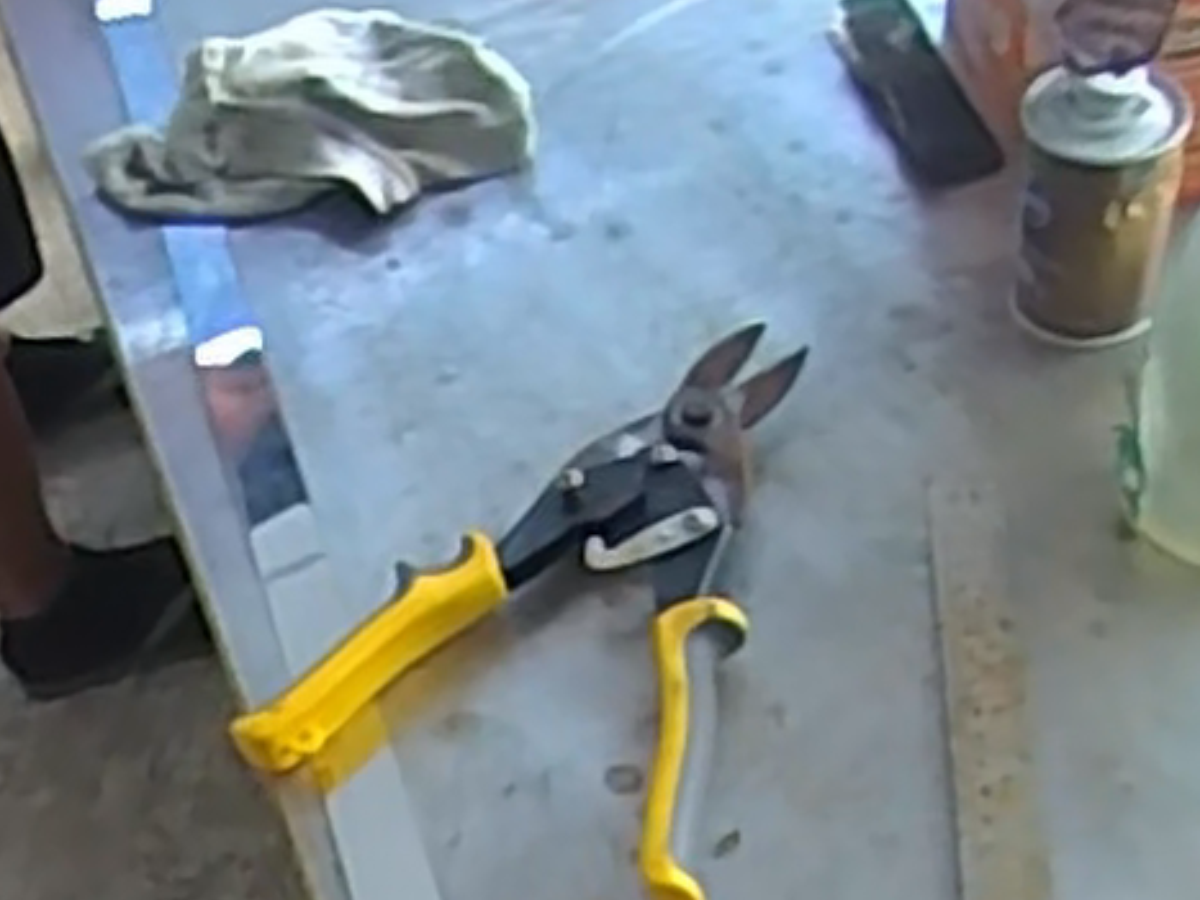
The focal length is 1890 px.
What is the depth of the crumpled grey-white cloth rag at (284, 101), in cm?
80.4
